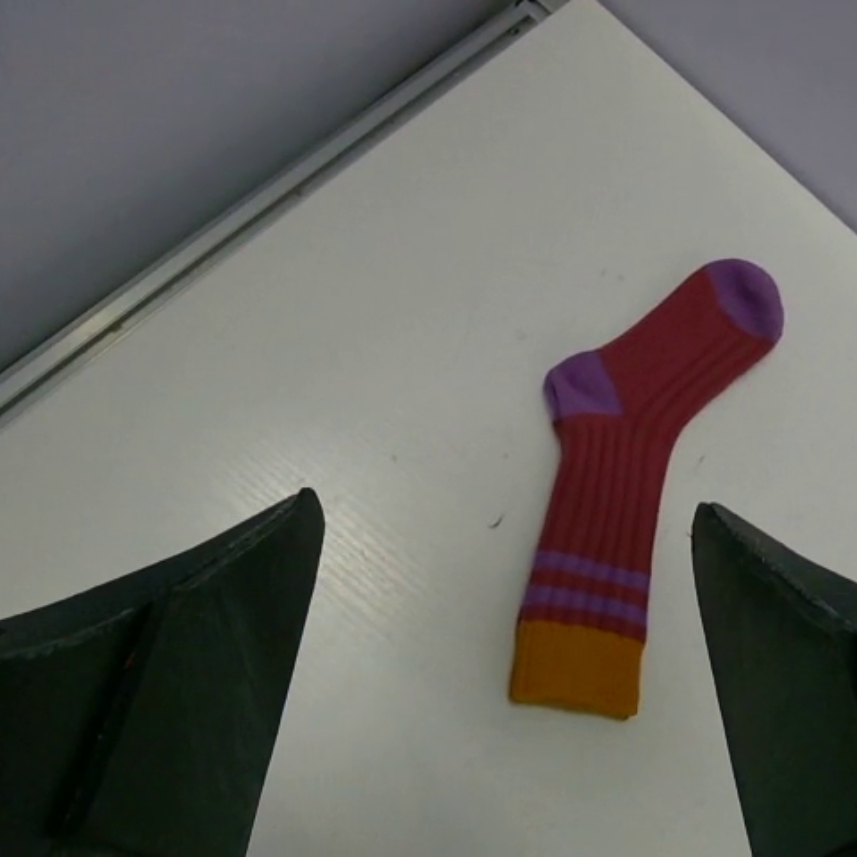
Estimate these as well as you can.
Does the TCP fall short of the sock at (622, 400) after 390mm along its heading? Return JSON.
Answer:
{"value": false}
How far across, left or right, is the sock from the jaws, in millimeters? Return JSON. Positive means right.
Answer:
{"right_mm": 59}
